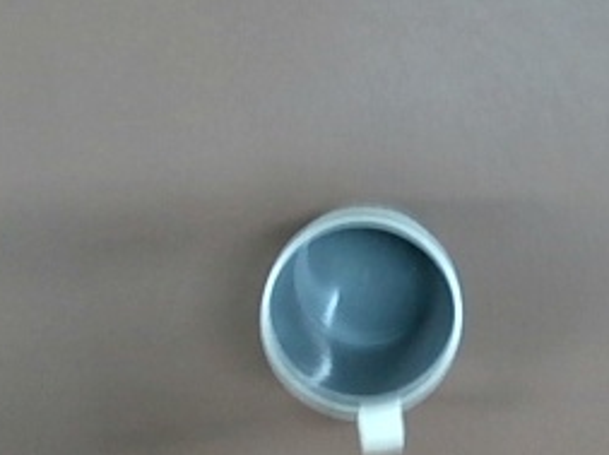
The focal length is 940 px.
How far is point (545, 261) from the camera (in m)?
0.467
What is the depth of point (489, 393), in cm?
48.0
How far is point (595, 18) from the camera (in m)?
0.444
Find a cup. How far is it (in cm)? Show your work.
Pixel: (364, 292)
Edge pixels: (308, 406), (418, 221)
Apparent size = √((418 - 308)² + (406 - 221)²) = 215 px
Real size ≈ 9.9 cm
Depth = focal length · real size / apparent size = 940 · 9.9 / 215 = 43.3 cm
